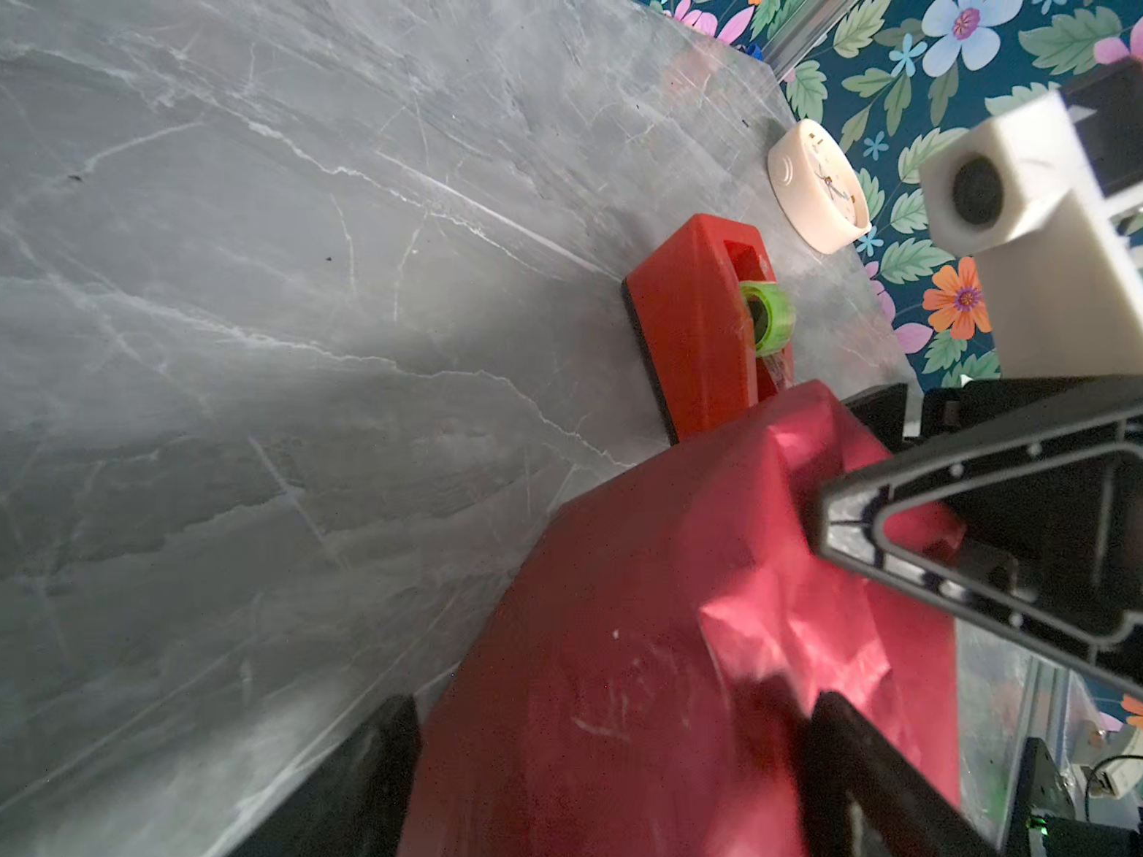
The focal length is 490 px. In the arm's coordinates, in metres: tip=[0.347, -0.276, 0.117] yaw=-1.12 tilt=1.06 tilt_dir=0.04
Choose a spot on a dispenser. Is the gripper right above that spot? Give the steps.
Dispenser: at (691, 334)
Spot straight below the gripper: (612, 725)
Offset right in the image ≈ 0.097 m
Offset up in the image ≈ 0.171 m
Image right, in the arm's axes = (cos(yaw), sin(yaw)) = (cos(-1.12), sin(-1.12)) = (0.436, -0.900)
Image up, in the arm's axes = (-sin(yaw), cos(yaw)) = (0.900, 0.436)
Move = offset right × image right + offset up × image up = 0.097 × (0.436, -0.900) + 0.171 × (0.900, 0.436) = (0.196, -0.013) m
Target = tip + move = (0.347, -0.276) + (0.196, -0.013) = (0.543, -0.289) m
Length of the move = √(0.196² + (-0.013)²) = 0.196 m
Lined up (within 0.02 m)? 0.196 ≥ 0.02, so no
